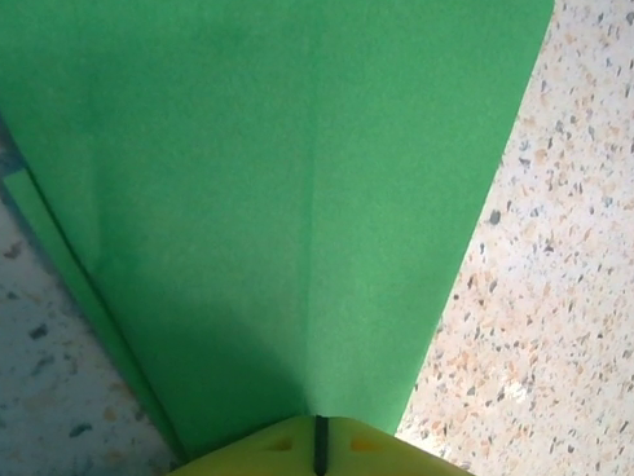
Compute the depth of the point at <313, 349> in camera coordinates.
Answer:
89 millimetres
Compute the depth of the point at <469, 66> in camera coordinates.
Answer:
102 millimetres
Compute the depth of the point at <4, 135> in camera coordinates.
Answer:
61 millimetres
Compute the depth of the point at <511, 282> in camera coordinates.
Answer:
122 millimetres
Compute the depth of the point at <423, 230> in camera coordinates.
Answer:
101 millimetres
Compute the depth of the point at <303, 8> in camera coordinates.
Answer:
80 millimetres
